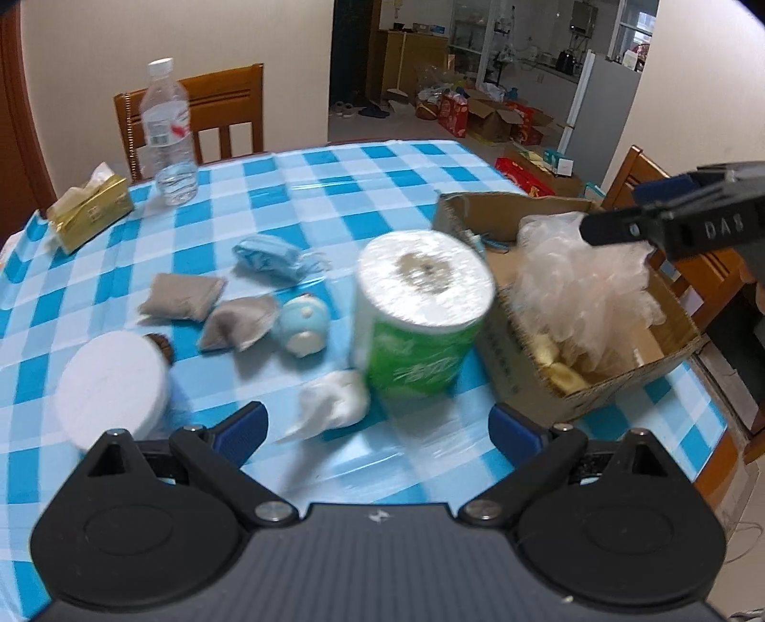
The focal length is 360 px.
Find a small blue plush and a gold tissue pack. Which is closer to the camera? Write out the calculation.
Small blue plush: at (304, 323), depth ≈ 27.3 cm
Gold tissue pack: at (89, 206), depth ≈ 35.7 cm
Compare the depths: 27.3 < 35.7
Answer: small blue plush
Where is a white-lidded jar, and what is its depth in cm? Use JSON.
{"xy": [113, 383], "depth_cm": 18.7}
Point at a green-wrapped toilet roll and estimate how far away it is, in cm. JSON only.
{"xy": [426, 306], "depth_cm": 21.9}
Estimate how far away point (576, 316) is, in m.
0.255
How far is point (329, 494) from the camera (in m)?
0.227
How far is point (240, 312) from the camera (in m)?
0.276
